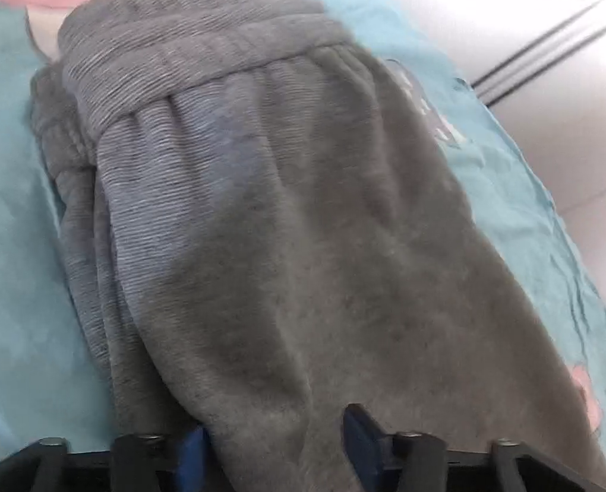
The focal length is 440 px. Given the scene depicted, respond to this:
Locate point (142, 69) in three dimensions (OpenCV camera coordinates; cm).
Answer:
(-5.0, -5.8, 12.7)

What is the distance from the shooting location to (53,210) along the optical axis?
0.486 ft

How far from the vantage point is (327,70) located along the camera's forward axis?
0.601ft

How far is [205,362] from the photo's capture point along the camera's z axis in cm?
11.8

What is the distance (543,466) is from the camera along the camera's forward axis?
0.078 meters

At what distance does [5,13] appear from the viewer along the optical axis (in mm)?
171

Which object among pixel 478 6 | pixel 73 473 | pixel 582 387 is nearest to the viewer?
pixel 73 473

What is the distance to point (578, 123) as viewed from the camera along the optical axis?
99.5cm

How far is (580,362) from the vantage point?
1.149 ft

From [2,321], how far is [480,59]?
126.3cm

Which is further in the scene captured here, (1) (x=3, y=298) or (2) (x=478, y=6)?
(2) (x=478, y=6)

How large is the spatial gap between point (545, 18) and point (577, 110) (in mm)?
257

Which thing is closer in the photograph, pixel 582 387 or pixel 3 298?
pixel 3 298

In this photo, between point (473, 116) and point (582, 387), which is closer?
point (582, 387)

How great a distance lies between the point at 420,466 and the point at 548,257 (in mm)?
367

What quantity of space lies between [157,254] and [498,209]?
32.2 centimetres

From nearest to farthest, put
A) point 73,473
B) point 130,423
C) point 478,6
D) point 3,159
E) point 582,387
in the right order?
point 73,473 < point 130,423 < point 3,159 < point 582,387 < point 478,6

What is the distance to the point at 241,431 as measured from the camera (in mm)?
115

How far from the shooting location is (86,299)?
133 millimetres

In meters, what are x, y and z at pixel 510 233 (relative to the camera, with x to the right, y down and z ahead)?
(0.179, -0.015, 0.352)

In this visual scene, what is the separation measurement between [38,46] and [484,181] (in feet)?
1.168

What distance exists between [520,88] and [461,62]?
0.597 feet

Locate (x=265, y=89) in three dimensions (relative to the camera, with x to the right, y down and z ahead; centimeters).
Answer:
(-1.3, -5.9, 15.9)
